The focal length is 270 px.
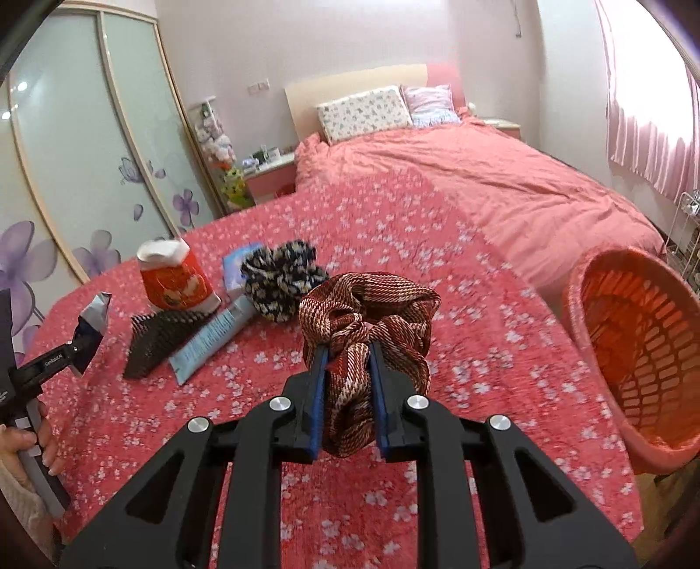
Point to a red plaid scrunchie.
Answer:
[372,301]

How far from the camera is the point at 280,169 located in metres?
1.762

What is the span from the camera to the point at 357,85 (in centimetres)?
165.6

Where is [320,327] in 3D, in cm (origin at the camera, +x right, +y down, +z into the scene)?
(-1.3, 1.7, 11.2)

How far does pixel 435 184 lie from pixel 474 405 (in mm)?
981

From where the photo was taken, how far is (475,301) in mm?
203

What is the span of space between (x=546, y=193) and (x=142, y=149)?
81.89 inches

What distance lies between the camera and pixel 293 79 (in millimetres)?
1616

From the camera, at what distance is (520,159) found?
3.450 feet

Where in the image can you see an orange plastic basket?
[634,342]

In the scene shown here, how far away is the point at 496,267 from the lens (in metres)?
0.225

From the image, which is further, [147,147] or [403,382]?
[147,147]

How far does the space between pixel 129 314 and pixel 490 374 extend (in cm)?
43.9

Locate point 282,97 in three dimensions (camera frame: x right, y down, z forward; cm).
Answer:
(-53.6, -147.7, 170.4)

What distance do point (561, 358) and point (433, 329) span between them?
0.104 metres

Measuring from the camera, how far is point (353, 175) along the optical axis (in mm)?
1176

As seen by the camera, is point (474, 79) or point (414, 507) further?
point (474, 79)

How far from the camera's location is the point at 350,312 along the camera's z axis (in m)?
0.122

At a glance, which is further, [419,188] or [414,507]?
[419,188]
